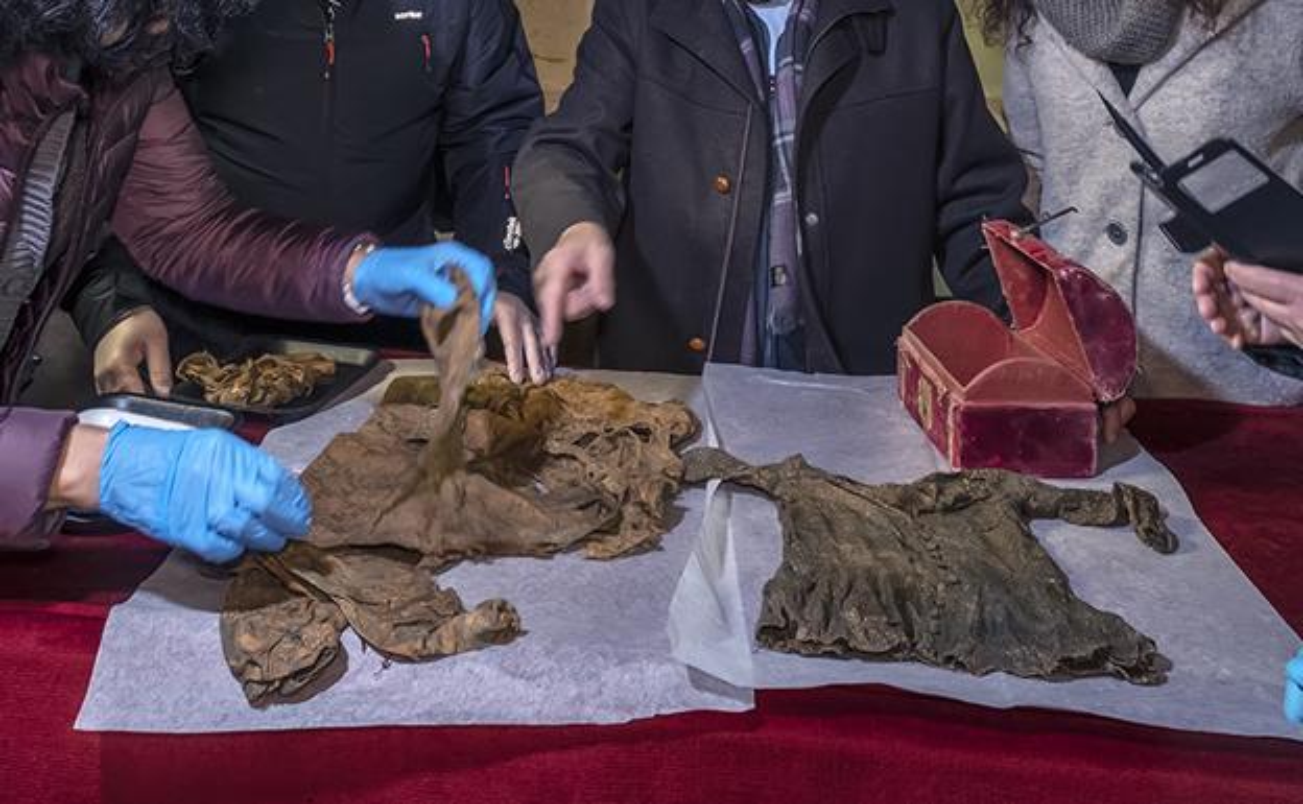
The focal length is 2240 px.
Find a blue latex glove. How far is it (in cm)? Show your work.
Pixel: (201, 491)
Opposite edges: (101, 464), (308, 521)
Span in the image = √((308 − 101)² + (521 − 464)²) = 215 px
Actual span ≈ 17.8 cm
Distance = focal length × actual span / span in the image = 2240 × 17.8 / 215 = 185.5 cm
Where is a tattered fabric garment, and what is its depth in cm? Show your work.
Pixel: (940, 571)
Opposite edges: (685, 479), (1153, 642)
Span in the image = √((1153 − 685)² + (642 − 479)²) = 496 px
Actual span ≈ 42.9 cm
Distance = focal length × actual span / span in the image = 2240 × 42.9 / 496 = 193.7 cm
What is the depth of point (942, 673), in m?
1.84
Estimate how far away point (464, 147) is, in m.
2.77
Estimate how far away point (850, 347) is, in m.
2.66
